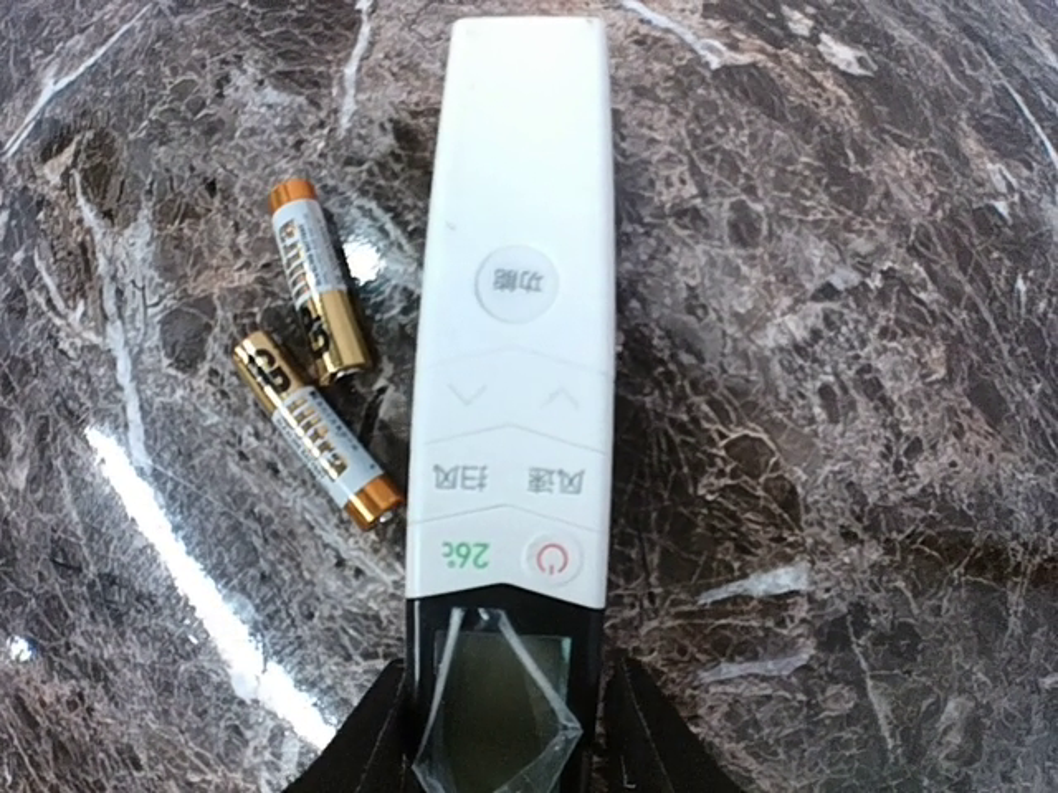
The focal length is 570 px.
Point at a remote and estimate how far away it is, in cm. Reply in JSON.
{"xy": [513, 408], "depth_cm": 7.9}
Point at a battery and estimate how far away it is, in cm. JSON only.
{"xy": [309, 425], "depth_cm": 9.7}
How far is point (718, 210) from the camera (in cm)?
10.6
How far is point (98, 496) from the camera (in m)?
0.11
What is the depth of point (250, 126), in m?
0.12
